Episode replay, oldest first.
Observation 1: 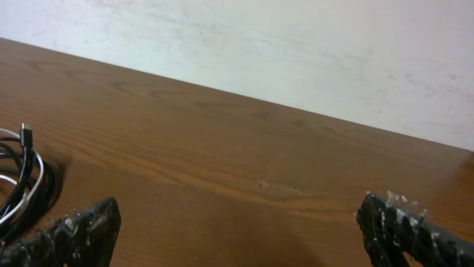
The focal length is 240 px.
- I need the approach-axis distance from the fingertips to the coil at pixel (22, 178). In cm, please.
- approx. 12.3 centimeters
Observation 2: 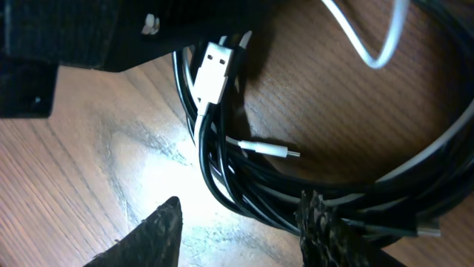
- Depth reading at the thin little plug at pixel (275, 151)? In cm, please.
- approx. 13.3 centimeters
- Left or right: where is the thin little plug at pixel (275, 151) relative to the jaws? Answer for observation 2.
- right
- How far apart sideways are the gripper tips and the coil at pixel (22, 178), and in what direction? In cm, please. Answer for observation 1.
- 21.2 centimeters left
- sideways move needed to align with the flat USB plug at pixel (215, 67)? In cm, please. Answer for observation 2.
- 0.9 centimeters left
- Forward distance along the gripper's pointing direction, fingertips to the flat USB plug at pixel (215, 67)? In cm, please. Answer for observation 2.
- approx. 4.3 centimeters
